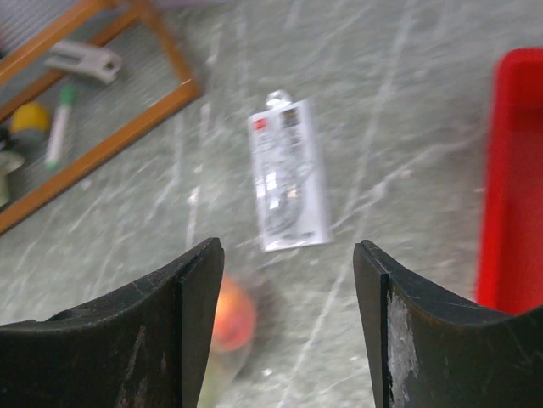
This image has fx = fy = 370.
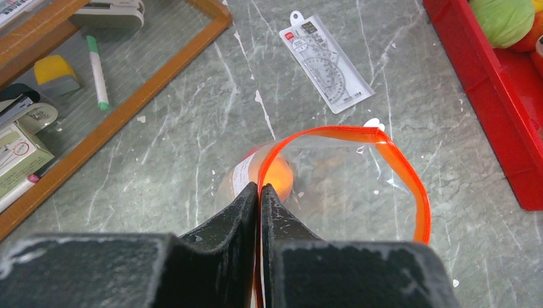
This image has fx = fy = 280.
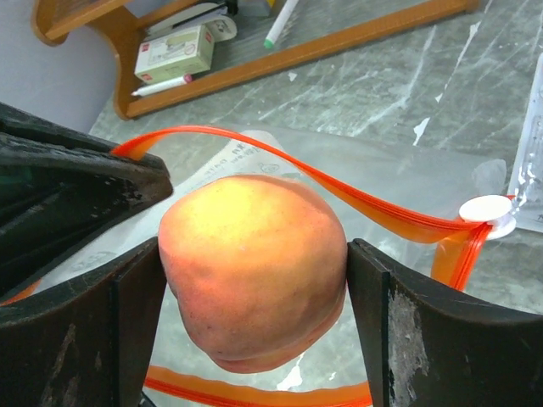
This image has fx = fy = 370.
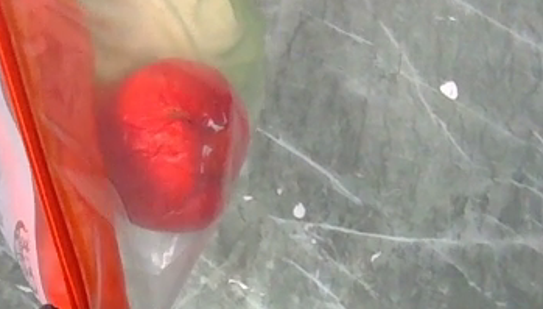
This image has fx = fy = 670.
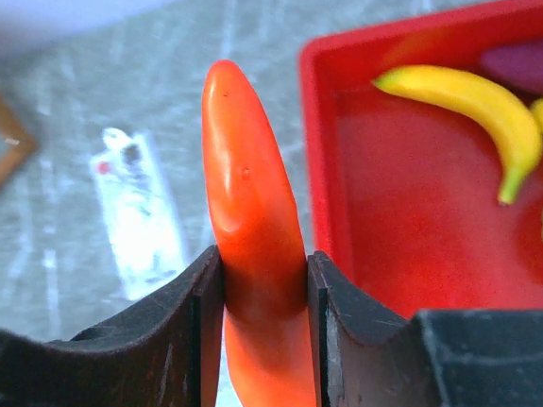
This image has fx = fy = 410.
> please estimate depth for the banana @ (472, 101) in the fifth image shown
13.7 inches
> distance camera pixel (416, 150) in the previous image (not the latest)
15.6 inches
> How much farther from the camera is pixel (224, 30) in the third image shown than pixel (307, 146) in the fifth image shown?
6.6 inches
